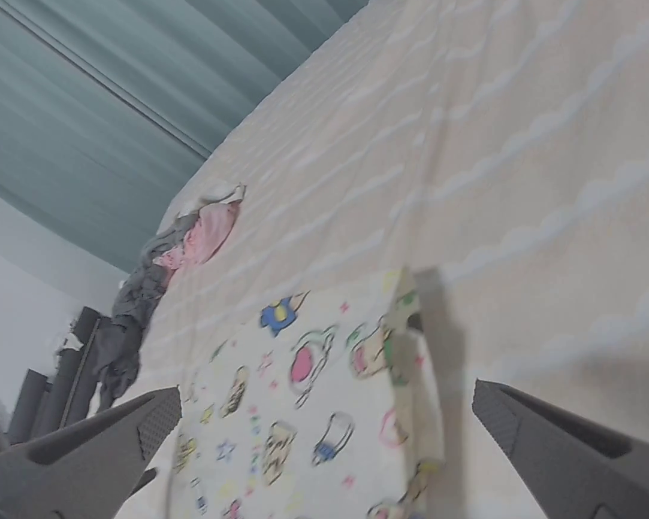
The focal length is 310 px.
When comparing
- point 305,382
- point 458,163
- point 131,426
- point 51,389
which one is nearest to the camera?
point 131,426

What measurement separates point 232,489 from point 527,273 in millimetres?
285

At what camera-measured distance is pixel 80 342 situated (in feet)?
6.55

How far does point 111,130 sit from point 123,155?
7.04 inches

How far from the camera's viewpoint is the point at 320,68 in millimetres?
793

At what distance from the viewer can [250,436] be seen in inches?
9.72

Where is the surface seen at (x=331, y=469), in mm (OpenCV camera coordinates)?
(4, 127, 169)

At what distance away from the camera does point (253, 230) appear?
53.1 cm

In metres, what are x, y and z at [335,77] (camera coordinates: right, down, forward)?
(0.026, -0.420, 0.649)

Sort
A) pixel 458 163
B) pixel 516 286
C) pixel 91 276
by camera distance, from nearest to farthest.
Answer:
pixel 516 286 → pixel 458 163 → pixel 91 276

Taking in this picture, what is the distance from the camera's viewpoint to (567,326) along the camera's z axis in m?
0.14

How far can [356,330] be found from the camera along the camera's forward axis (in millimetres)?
197

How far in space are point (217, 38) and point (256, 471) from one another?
1.55 metres

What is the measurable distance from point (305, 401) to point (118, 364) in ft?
2.39

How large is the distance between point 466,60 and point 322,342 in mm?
315

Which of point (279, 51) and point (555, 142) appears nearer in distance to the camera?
point (555, 142)

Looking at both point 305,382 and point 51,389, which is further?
point 51,389

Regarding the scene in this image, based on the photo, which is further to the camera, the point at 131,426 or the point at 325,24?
the point at 325,24

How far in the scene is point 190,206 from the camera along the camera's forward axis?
643mm

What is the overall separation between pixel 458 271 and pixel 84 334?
2775 mm

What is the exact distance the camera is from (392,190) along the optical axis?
1.001 ft

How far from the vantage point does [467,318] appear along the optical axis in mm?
194

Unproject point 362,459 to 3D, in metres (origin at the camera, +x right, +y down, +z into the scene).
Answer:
(0.021, 0.111, 0.156)
